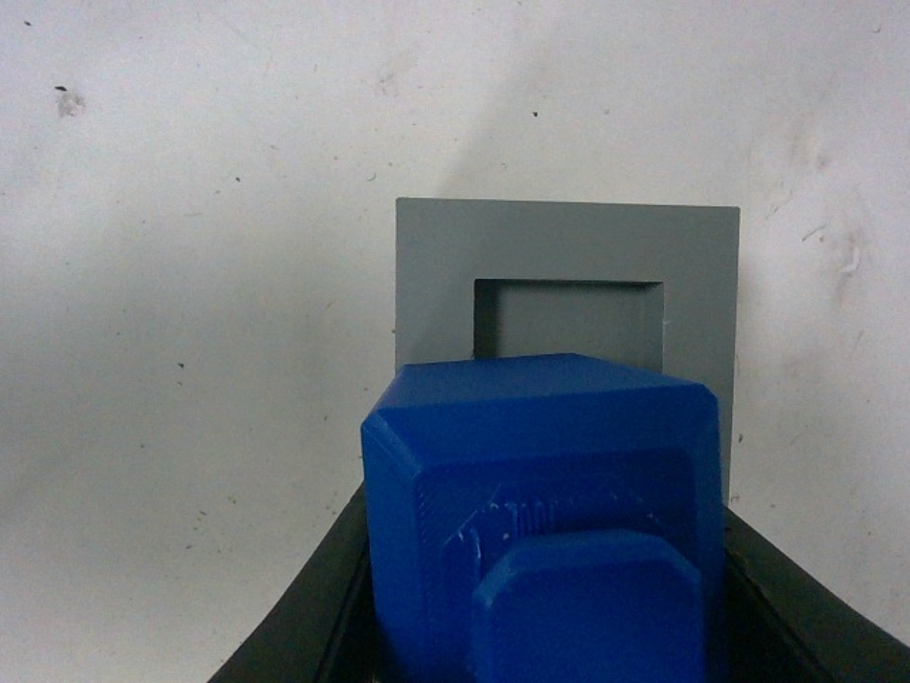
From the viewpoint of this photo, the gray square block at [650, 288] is 154 mm away.
